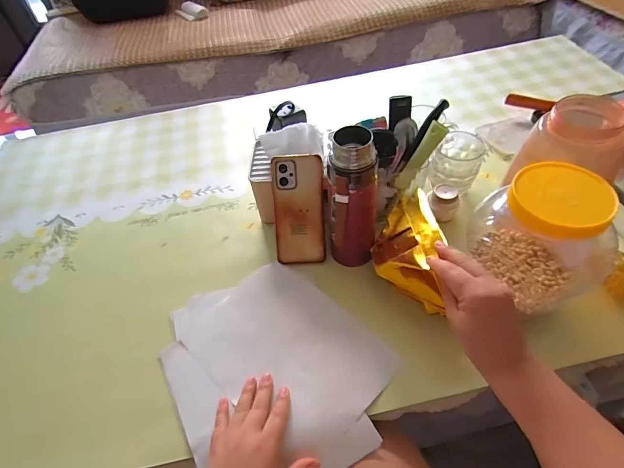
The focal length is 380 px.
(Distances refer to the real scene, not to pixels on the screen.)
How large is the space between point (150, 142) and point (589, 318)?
86.2 cm

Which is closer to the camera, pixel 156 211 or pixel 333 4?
pixel 156 211

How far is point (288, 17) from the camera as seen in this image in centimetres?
136.5

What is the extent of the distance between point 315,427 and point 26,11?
2.76 m

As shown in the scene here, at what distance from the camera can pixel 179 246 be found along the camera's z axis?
0.64 meters

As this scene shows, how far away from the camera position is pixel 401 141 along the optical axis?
60.1 centimetres

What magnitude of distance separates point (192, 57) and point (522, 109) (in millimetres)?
1002

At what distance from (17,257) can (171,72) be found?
83.6cm

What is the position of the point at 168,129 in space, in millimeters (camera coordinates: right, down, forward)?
(-334, -242, 882)

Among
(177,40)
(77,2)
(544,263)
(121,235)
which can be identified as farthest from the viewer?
(77,2)

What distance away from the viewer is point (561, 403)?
34.7cm

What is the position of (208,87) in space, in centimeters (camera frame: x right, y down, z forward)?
(-34.9, -49.6, 129.1)

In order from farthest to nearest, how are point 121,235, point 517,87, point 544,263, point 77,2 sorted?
point 77,2 → point 517,87 → point 121,235 → point 544,263

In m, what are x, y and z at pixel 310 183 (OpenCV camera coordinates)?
(-0.003, -0.075, 0.569)

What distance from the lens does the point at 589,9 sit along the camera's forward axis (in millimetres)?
1239

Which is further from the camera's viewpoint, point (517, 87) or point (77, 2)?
point (77, 2)

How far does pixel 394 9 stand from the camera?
1.31 m

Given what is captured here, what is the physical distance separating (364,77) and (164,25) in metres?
0.91

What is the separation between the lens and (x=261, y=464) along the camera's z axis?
37.9 cm

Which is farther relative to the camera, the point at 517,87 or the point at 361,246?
the point at 517,87

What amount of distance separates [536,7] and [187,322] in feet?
5.20

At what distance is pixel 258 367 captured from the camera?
0.50m

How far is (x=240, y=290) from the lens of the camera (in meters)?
0.57
